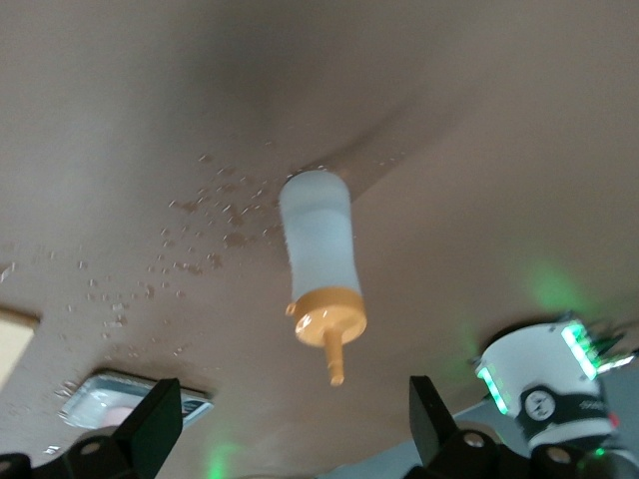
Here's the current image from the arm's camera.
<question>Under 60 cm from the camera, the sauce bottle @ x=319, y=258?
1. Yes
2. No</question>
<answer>1</answer>
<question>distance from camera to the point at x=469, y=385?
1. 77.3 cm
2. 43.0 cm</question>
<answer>1</answer>
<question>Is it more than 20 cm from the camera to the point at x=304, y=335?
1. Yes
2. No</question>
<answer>1</answer>
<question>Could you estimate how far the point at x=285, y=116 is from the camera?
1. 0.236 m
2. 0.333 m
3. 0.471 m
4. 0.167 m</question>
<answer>2</answer>
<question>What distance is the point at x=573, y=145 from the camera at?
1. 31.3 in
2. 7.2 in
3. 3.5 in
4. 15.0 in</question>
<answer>4</answer>
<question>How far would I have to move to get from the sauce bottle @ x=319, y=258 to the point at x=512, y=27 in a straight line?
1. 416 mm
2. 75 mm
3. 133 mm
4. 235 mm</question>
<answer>4</answer>
